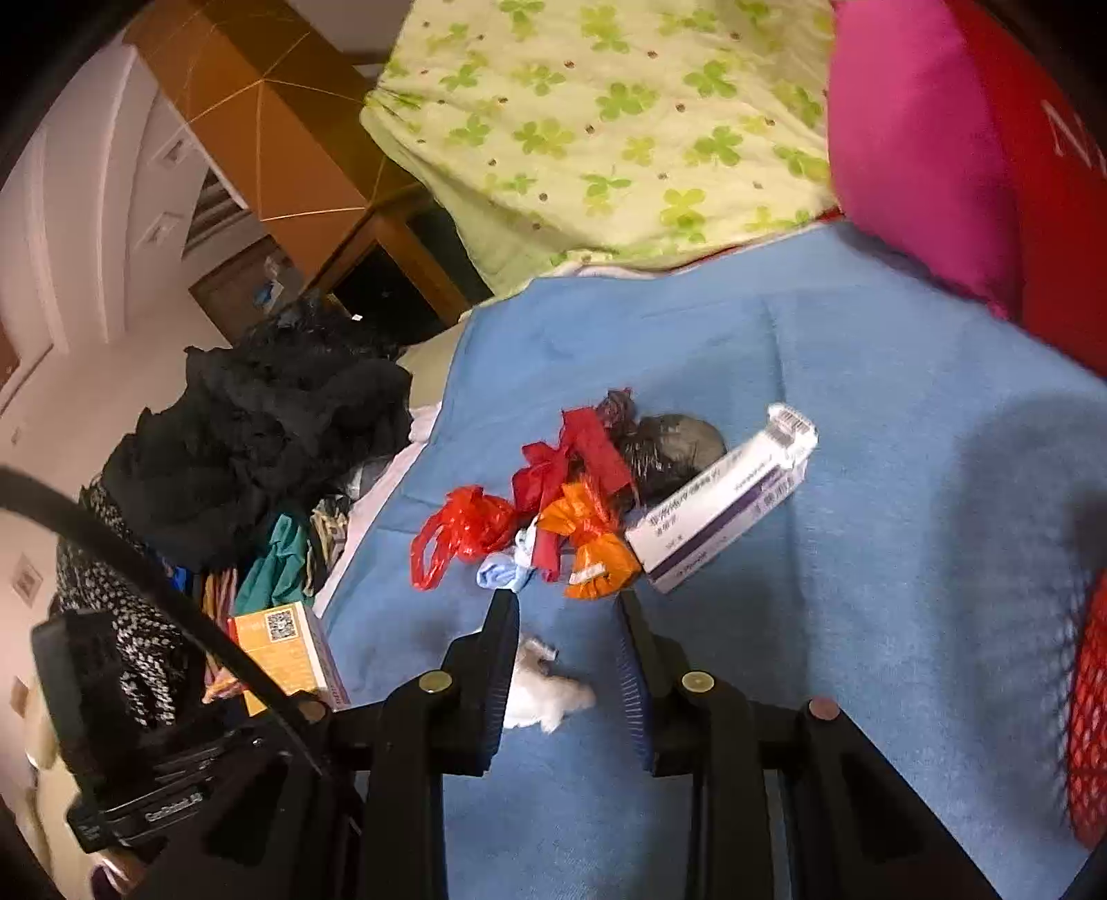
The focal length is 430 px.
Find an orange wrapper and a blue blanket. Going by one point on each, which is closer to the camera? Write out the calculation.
Orange wrapper: at (605, 563), depth ≈ 24.1 cm
Blue blanket: at (917, 588), depth ≈ 14.0 cm
Comparison: 14.0 < 24.1
Closer: blue blanket
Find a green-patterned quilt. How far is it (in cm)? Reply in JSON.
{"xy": [636, 132], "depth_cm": 61.8}
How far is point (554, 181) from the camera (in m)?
0.701
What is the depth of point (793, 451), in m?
0.202
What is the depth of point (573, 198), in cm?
69.2
